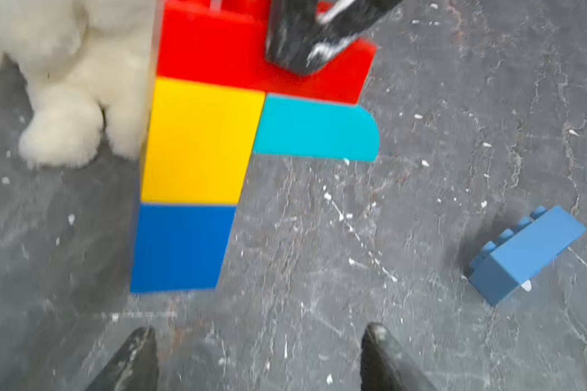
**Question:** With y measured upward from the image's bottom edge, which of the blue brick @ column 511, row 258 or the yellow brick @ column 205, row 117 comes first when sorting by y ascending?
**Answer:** the blue brick

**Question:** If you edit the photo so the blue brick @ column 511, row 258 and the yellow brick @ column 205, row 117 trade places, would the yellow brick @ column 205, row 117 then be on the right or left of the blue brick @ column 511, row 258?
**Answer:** right

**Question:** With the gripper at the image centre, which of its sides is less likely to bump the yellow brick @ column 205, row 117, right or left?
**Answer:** right

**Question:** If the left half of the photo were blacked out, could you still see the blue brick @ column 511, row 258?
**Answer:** yes

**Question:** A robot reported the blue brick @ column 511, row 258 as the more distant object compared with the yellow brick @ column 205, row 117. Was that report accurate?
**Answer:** yes

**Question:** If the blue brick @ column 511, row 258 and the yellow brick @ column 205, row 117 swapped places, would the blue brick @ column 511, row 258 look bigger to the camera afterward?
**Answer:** yes

